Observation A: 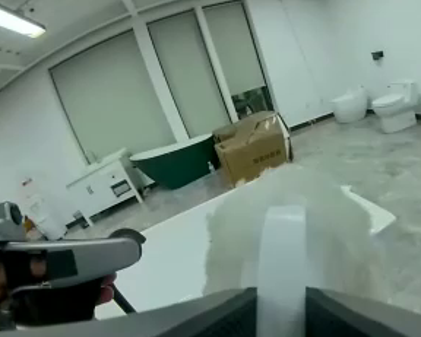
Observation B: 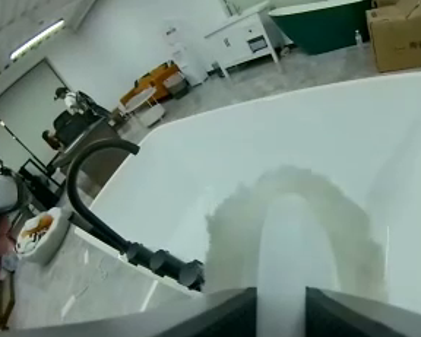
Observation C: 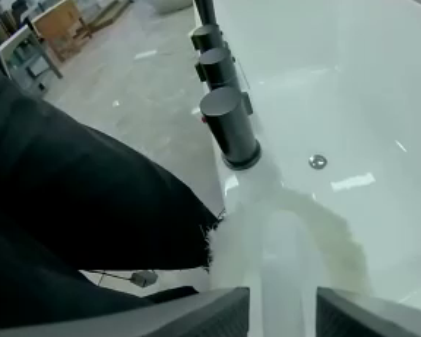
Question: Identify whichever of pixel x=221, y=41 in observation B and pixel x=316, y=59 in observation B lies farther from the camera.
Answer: That would be pixel x=221, y=41 in observation B.

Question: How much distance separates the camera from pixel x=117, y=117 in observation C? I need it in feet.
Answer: I'd say 4.8 feet.

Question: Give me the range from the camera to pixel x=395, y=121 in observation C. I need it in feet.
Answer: About 2.1 feet from the camera.

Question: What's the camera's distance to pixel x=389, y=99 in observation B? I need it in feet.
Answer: Its depth is about 1.7 feet.

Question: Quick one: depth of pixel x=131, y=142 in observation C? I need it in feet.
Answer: It's 4.3 feet away.

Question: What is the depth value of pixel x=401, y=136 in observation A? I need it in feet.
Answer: Estimated at 6.6 feet.

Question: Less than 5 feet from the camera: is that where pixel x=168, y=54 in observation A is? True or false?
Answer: False

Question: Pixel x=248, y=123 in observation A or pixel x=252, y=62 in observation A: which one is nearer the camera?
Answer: pixel x=248, y=123 in observation A

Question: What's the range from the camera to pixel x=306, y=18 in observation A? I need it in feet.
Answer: 11.4 feet, roughly.

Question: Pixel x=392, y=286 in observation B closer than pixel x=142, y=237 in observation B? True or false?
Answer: True

